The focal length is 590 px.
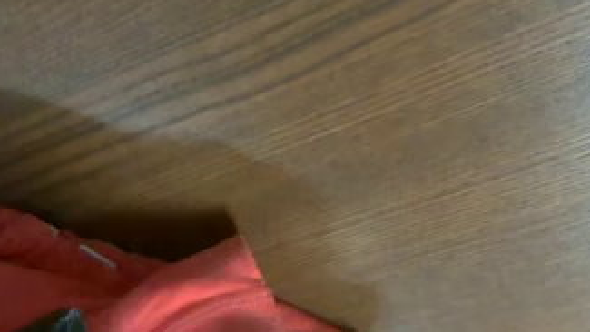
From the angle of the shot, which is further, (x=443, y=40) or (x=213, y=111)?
(x=213, y=111)

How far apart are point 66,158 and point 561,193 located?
221mm

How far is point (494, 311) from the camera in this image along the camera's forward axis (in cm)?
27.3

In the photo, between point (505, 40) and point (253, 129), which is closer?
point (505, 40)

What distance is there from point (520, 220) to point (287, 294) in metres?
0.118

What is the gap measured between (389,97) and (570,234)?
10.0 cm

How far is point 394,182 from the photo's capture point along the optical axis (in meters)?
0.250

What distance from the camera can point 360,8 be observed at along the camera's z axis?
215mm

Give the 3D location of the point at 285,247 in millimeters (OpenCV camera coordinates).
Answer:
(-3, 38, 282)

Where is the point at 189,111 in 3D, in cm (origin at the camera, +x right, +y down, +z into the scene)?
(-4.4, -2.3, 25.6)

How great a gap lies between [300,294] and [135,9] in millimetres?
152

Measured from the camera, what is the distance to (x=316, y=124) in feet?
0.802

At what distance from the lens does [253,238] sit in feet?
0.931

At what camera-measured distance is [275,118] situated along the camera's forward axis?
248 mm

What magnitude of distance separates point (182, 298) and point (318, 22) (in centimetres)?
12.7

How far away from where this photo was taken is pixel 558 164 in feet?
0.748

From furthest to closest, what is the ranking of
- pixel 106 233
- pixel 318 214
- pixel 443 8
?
1. pixel 106 233
2. pixel 318 214
3. pixel 443 8

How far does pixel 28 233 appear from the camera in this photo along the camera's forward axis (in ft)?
0.947

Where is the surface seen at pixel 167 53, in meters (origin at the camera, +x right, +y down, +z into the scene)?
(-0.051, -0.046, 0.244)

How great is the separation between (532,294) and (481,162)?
2.94 inches

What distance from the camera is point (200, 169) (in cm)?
27.0

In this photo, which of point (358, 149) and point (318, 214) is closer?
point (358, 149)

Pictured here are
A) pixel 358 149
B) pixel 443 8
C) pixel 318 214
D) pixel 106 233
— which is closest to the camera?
pixel 443 8
